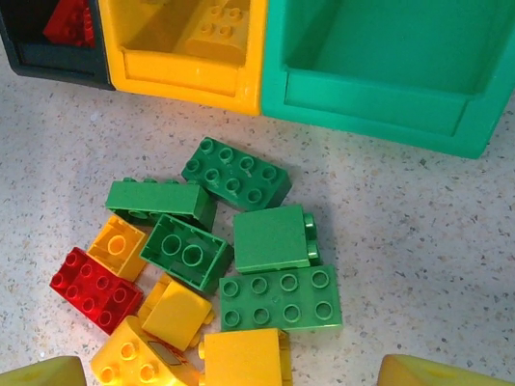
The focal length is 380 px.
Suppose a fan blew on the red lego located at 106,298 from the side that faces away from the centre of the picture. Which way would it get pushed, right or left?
right
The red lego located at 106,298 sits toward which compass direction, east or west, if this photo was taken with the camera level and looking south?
east
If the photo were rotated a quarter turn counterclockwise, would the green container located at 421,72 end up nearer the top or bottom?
top
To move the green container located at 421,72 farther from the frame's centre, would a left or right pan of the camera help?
left
